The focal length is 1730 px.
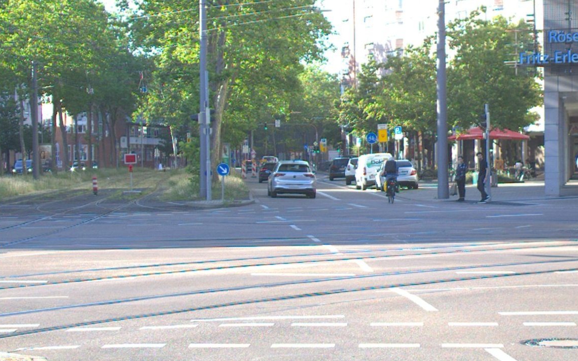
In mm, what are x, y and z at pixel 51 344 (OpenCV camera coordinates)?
(-2048, 1399, 14981)

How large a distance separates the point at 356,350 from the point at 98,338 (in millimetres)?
2658

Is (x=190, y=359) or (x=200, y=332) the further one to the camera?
(x=200, y=332)

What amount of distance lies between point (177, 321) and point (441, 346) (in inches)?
140

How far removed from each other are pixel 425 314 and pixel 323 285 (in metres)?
4.36

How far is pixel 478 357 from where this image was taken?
533 inches

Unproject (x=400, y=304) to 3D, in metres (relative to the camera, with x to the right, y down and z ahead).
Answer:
(1.18, 1.30, 18.30)

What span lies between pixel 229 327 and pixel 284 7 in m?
61.3

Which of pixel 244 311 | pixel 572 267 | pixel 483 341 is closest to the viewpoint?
pixel 483 341

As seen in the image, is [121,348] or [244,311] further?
[244,311]

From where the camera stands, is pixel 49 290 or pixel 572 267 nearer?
pixel 49 290

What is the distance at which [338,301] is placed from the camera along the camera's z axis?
18939 millimetres

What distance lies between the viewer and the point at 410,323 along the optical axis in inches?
642

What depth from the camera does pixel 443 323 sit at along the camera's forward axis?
16.2m

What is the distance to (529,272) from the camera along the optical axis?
75.7ft

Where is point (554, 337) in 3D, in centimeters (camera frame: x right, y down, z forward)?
(230, 135, 1497)

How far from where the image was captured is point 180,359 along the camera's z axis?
13.4 m

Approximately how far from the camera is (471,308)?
1774 centimetres

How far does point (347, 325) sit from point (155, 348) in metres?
2.49

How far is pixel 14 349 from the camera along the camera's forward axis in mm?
14623

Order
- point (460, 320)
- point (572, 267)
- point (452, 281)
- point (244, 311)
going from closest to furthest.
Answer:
point (460, 320)
point (244, 311)
point (452, 281)
point (572, 267)

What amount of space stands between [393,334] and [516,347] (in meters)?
1.53

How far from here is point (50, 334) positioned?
52.5 feet
